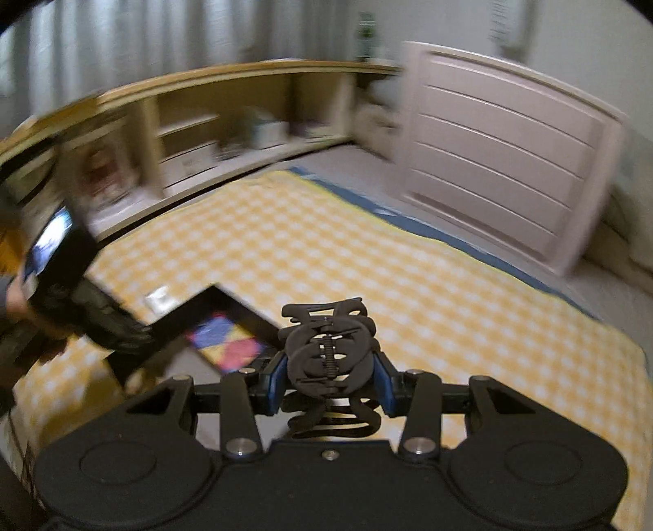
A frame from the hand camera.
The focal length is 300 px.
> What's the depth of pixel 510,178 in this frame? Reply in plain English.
Along the camera's viewing axis, pixel 510,178 is 22.0 inches out.
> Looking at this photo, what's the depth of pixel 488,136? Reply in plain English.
The distance from the camera to pixel 488,136 is 21.5 inches.
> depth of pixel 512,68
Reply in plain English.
Pixel 512,68 is at a depth of 16.5 inches.
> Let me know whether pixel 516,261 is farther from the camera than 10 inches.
Yes
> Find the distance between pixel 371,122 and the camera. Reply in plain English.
From the lens, pixel 371,122 is about 37.0 inches away.
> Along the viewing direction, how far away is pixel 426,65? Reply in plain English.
Pixel 426,65 is at a depth of 21.4 inches.
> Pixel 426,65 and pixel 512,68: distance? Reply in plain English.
As the crow flies, pixel 426,65 to pixel 512,68 is 8.1 inches.
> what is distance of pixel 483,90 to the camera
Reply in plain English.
Pixel 483,90 appears at a camera distance of 19.4 inches.
